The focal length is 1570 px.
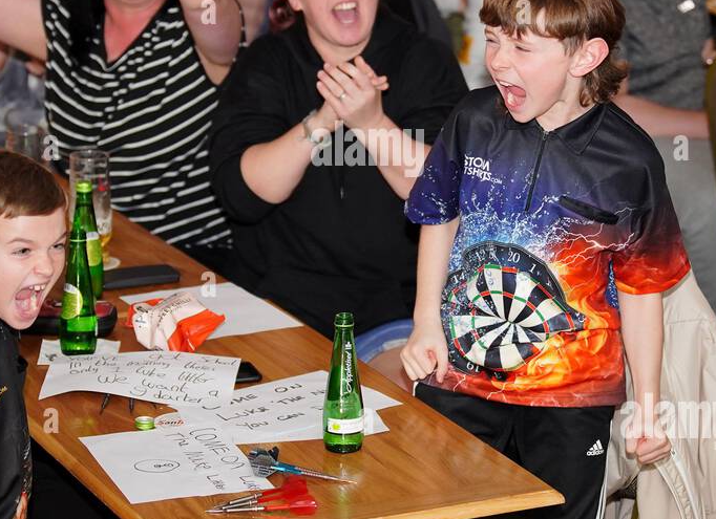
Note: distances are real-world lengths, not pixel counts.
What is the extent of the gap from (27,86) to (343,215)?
1.49m

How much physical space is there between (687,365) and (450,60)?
963 millimetres

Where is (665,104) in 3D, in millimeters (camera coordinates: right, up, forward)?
(931, 471, 4734)

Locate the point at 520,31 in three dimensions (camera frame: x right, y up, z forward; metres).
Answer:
(0.28, 0.39, 2.67)

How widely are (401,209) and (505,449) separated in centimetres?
75

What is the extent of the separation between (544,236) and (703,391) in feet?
1.44

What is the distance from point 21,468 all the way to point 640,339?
41.6 inches

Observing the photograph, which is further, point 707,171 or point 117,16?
point 707,171

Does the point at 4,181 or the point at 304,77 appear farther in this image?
the point at 304,77

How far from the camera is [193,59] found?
3865 millimetres

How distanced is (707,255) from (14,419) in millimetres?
2759

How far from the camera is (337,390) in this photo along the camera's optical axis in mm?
2477

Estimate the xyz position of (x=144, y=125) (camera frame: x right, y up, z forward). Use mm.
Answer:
(-525, 330, 3847)

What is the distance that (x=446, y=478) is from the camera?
2.36m

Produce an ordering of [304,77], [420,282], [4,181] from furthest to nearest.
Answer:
1. [304,77]
2. [420,282]
3. [4,181]

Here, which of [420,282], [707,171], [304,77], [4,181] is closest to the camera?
[4,181]

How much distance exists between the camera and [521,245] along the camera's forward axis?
272 cm

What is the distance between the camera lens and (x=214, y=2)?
3745 mm

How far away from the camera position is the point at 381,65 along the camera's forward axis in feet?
11.2

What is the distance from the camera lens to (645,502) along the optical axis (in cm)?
279

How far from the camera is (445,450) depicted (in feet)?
8.09

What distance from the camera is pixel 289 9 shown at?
3598 millimetres
